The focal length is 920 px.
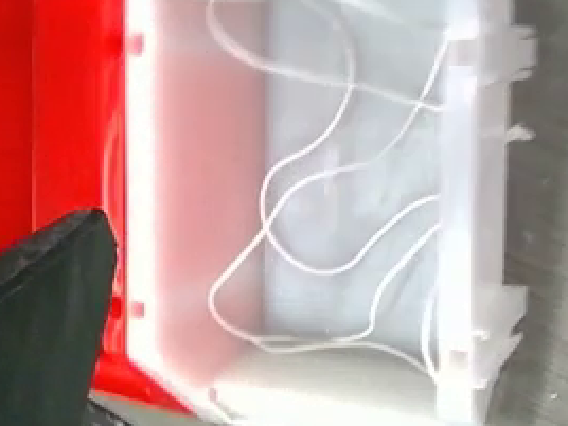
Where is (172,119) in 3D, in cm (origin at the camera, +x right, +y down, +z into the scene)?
(-3.7, -3.2, 31.6)

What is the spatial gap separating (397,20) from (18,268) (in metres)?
0.235

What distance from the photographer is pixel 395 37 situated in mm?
338

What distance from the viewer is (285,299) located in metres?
0.379

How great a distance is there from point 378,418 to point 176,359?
7.4 centimetres

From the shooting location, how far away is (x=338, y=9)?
0.347 meters

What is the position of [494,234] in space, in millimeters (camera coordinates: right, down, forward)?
(69, 7, 294)

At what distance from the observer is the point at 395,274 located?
354 millimetres

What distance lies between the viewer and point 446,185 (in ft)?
0.854

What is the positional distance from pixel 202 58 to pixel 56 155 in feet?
0.407

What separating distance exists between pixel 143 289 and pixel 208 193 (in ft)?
0.147

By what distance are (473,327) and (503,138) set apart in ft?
0.221

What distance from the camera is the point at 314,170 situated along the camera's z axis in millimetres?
364

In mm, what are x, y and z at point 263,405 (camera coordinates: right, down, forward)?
(-6, 70, 348)

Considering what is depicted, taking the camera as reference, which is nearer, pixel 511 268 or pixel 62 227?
pixel 62 227

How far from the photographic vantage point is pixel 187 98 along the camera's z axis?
32.1cm

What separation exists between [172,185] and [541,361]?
0.148 m

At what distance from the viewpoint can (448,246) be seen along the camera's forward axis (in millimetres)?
262

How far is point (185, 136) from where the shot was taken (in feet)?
1.056
